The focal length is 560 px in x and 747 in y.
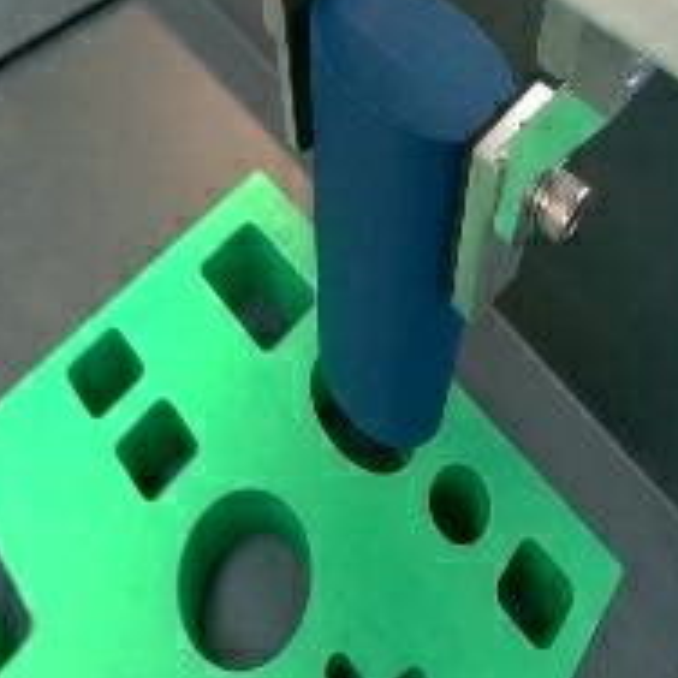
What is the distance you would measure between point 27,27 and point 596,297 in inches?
15.95

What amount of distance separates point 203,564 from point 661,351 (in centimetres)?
23.3

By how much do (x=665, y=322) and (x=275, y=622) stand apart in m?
0.216

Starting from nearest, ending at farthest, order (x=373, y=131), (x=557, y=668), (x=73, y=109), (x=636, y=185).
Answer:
(x=373, y=131), (x=557, y=668), (x=636, y=185), (x=73, y=109)

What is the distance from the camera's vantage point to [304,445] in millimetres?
249

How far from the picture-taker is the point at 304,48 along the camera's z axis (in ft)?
0.476

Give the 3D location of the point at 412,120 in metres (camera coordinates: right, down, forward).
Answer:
(0.015, -0.034, 0.115)

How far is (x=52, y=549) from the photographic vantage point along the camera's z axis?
0.231 m

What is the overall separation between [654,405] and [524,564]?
0.327 feet

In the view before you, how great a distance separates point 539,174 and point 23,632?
0.271 m

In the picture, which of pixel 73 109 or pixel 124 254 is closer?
pixel 124 254

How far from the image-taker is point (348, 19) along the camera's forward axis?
0.132 m

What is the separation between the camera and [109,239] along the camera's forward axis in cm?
34.8

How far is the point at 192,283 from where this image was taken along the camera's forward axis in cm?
27.9

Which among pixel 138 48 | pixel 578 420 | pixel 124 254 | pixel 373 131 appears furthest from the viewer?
pixel 138 48

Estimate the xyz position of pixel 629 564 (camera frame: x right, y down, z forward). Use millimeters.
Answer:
(148, 86, 282)

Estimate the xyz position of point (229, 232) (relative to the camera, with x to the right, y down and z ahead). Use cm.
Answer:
(-5.6, -4.1, 29.2)

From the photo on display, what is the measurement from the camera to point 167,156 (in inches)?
14.71

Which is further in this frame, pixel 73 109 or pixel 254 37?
pixel 254 37

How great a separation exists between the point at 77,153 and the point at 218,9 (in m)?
0.140

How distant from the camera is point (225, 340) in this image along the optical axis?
26.8cm

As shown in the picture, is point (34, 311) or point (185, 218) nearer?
point (34, 311)

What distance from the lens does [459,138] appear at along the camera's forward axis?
0.115 m
